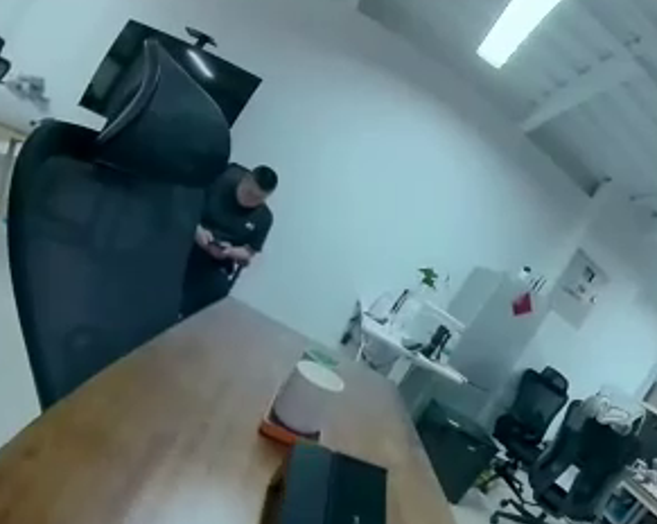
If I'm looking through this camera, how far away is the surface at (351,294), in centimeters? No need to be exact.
254 centimeters.
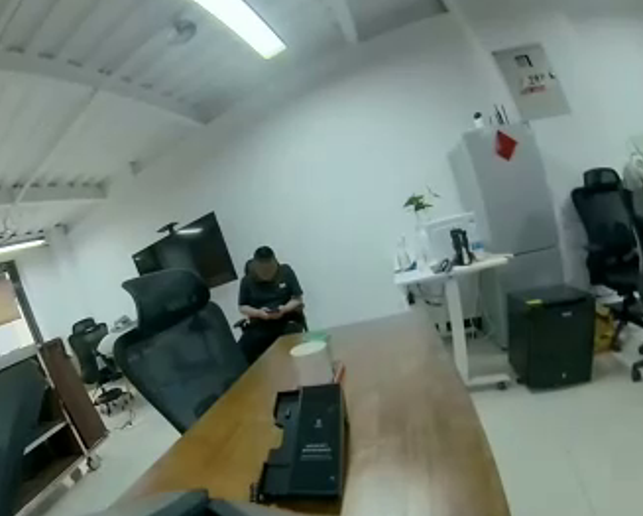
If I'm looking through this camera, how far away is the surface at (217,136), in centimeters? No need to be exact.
290 centimeters.
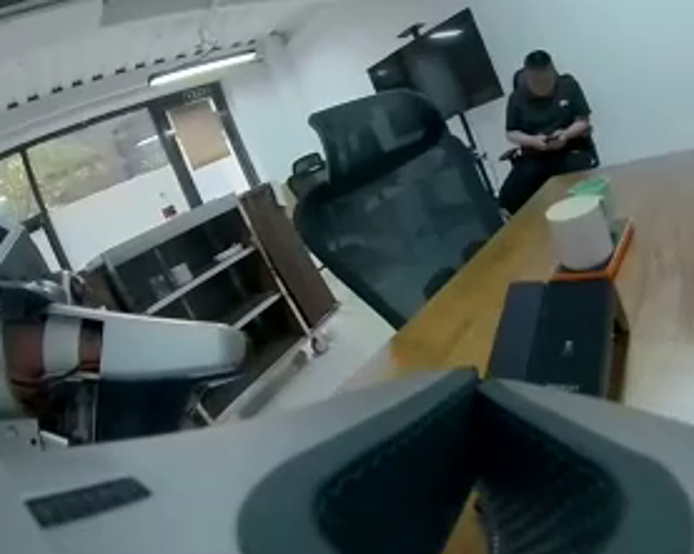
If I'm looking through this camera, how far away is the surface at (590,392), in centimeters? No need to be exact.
27 centimeters.
